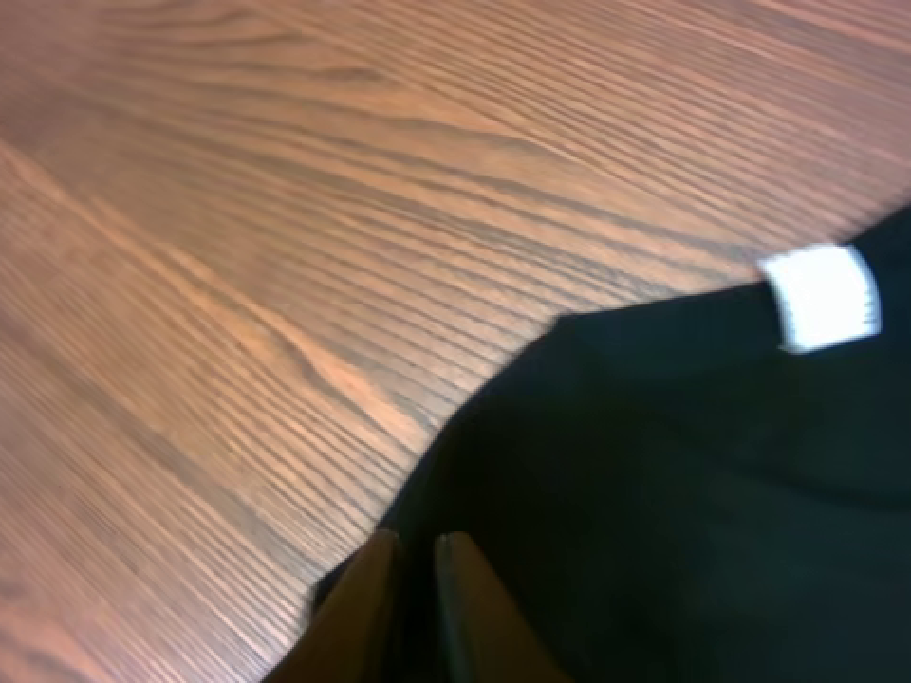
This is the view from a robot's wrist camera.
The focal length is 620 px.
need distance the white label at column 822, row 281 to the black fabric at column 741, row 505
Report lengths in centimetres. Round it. The direct distance between the white label at column 822, row 281 and the black fabric at column 741, row 505 works out to 8 centimetres.
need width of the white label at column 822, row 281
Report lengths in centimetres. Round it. For the white label at column 822, row 281, the width is 3 centimetres.
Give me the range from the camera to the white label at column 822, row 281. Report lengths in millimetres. The estimated depth of the white label at column 822, row 281 from the camera is 215 millimetres.
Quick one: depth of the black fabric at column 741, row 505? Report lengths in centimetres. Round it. Seen from the camera, the black fabric at column 741, row 505 lies at a depth of 21 centimetres.
